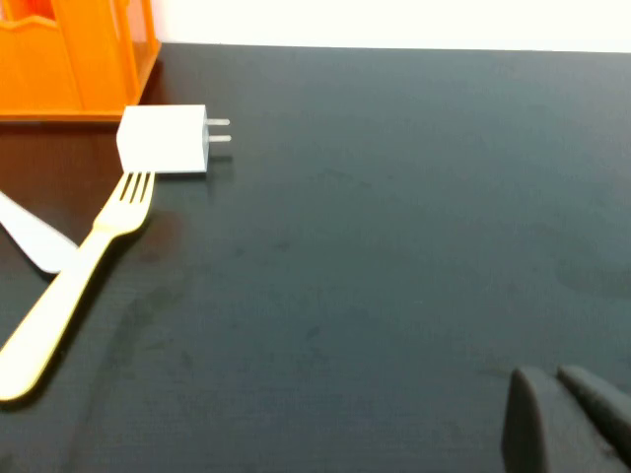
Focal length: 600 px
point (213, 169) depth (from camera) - 16.1in
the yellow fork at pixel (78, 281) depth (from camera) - 12.4in
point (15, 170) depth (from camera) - 15.8in
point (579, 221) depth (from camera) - 14.8in
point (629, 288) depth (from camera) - 13.0in
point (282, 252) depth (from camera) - 13.6in
